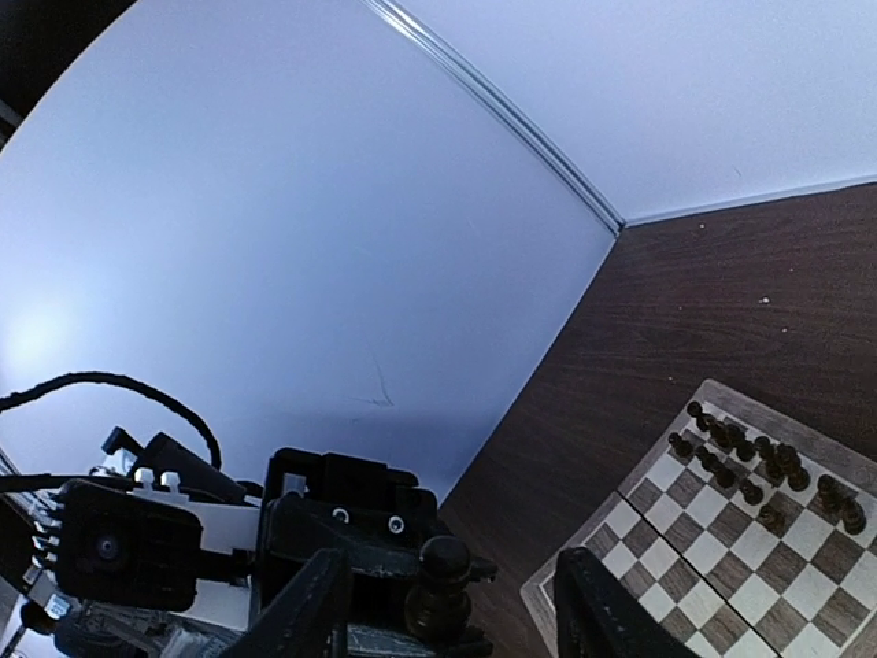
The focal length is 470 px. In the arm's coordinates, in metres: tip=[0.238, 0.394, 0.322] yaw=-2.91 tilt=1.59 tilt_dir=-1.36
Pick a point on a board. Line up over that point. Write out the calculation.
Board: pixel (735, 588)
Where the gripper would land: (453, 574)
Offset right in the image ~ -0.001 m
Offset up in the image ~ 0.098 m (measured in the arm's xy plane; from this camera angle, the point appears below the landing spot)
Image right, in the arm's axes = (cos(yaw), sin(yaw)) = (cos(-2.91), sin(-2.91)) = (-0.973, -0.230)
Image up, in the arm's axes = (-sin(yaw), cos(yaw)) = (0.230, -0.973)
Move = offset right * image right + offset up * image up = -0.001 * (-0.973, -0.230) + 0.098 * (0.230, -0.973) = (0.024, -0.095) m
Target = tip + move = (0.238, 0.394) + (0.024, -0.095) = (0.262, 0.299) m
Distance to move = sqrt(0.024**2 + (-0.095)**2) = 0.098 m
Lined up already (within 0.02 m)? 0.098 >= 0.02, so no
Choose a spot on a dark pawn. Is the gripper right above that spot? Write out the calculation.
Dark pawn: pixel (683, 448)
Where the gripper would land: (453, 574)
Offset right in the image ~ 0.023 m
Offset up in the image ~ 0.238 m
Image right, in the arm's axes = (cos(yaw), sin(yaw)) = (cos(-2.91), sin(-2.91)) = (-0.973, -0.230)
Image up, in the arm's axes = (-sin(yaw), cos(yaw)) = (0.230, -0.973)
Move = offset right * image right + offset up * image up = 0.023 * (-0.973, -0.230) + 0.238 * (0.230, -0.973) = (0.032, -0.237) m
Target = tip + move = (0.238, 0.394) + (0.032, -0.237) = (0.270, 0.157) m
Distance to move = sqrt(0.032**2 + (-0.237)**2) = 0.239 m
Lined up (within 0.02 m)? 0.239 >= 0.02, so no
